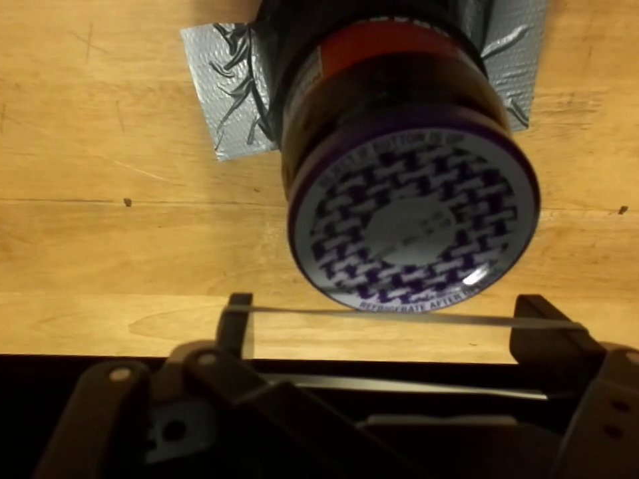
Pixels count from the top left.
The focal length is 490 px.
The segment joining the point at (594, 265) and the lidded cup at (407, 177) has a length of twenty-six centimetres.
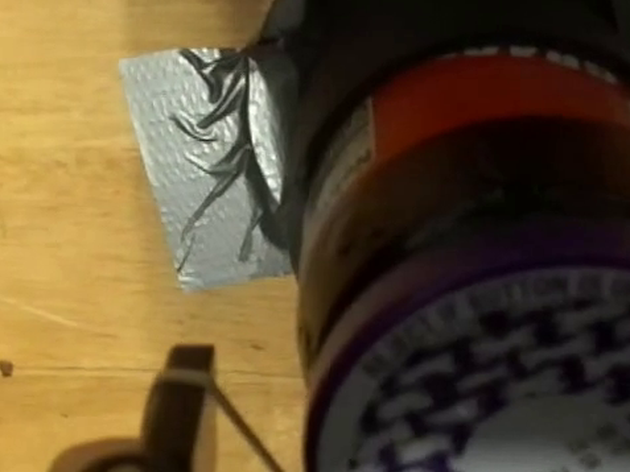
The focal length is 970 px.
The segment joining the cup at (539, 239) and the point at (27, 397) has a length of twenty-two centimetres.
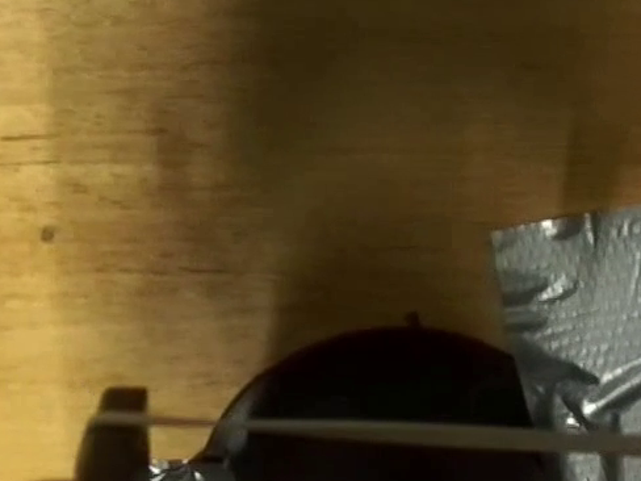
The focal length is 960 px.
The segment joining the point at (451, 288) and the point at (59, 9) has a length of eleven centimetres.
